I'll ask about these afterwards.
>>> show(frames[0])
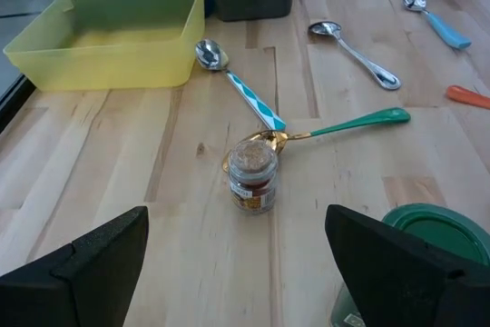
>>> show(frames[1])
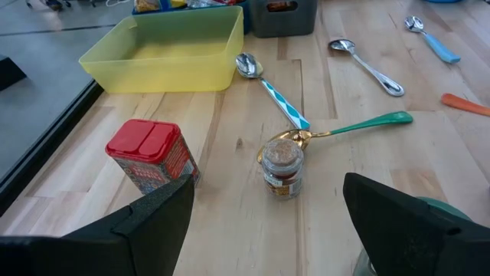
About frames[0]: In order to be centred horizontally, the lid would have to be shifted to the left.
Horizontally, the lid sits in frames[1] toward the left.
